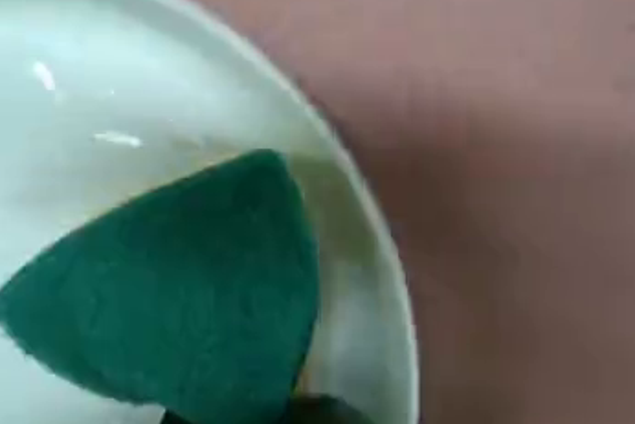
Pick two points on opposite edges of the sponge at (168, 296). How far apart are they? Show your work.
Real size ≈ 5.1 cm
Edge pixels: (115, 398), (243, 156)
Size in pixels = √((243 − 115)² + (398 − 156)²) = 274 px
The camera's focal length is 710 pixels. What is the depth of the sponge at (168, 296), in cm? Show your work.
Depth = focal length × real size / size in pixels = 710 × 5.1 / 274 = 13.2 cm
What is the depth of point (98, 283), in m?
0.128
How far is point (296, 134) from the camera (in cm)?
14.5
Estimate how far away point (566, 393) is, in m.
0.161
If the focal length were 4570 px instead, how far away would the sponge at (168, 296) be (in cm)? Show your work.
Depth = focal length × real size / size in pixels = 4570 × 5.1 / 274 = 85.1 cm
